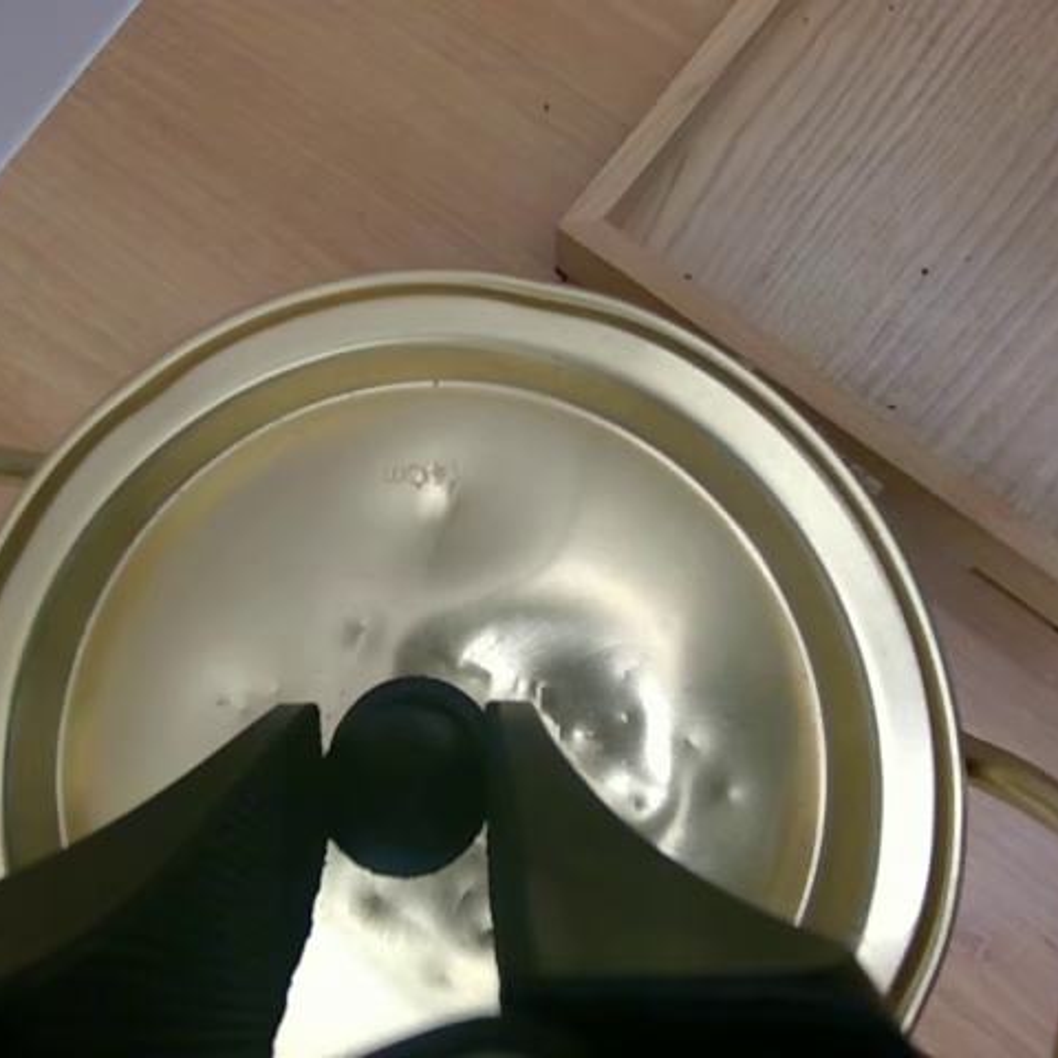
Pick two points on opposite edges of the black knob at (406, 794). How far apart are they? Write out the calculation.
Actual span ≈ 2.9 cm
Edges: (406, 677), (406, 878)
Span in the image = 878 − 677 = 201 px
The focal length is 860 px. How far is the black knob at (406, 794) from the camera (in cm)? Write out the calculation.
Distance from the camera = focal length × actual span ÷ span in the image = 860 × 2.9 ÷ 201 = 12.4 cm
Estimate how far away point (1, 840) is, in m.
0.147
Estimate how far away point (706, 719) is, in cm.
14.1
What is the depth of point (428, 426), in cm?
14.8
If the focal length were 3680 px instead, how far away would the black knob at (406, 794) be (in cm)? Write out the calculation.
Distance from the camera = focal length × actual span ÷ span in the image = 3680 × 2.9 ÷ 201 = 53.1 cm
